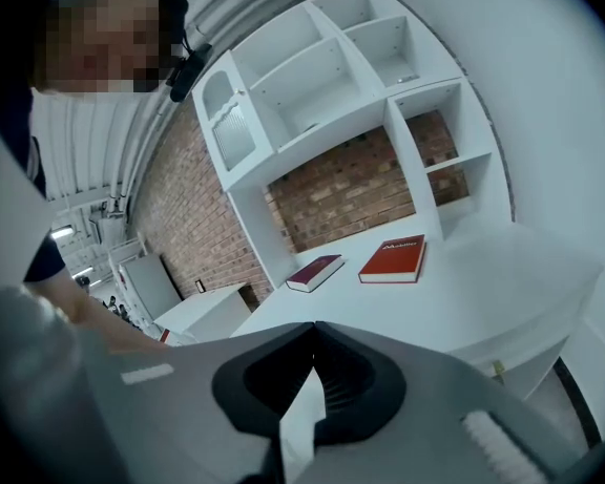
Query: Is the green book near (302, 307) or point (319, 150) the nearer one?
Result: no green book in this image
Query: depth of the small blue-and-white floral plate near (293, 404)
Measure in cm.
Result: not in view
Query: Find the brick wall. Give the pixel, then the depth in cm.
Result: (345, 198), 76.0 cm
